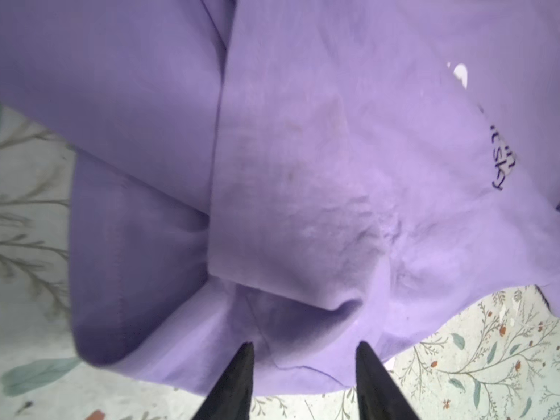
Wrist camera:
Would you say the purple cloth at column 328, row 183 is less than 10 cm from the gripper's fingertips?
Yes
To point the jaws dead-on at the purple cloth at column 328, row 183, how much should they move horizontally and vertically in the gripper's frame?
1.6 cm right and 4.2 cm up
